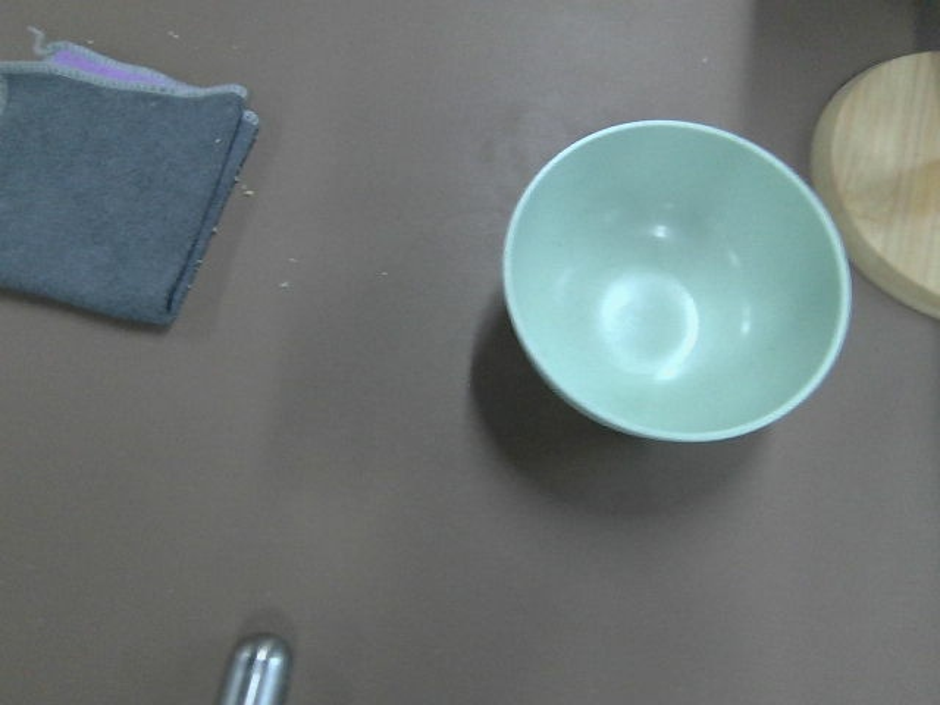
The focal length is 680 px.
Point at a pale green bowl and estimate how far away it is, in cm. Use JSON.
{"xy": [677, 268], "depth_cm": 30.3}
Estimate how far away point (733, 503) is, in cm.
27.4
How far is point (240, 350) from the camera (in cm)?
29.3
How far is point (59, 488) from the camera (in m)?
0.27
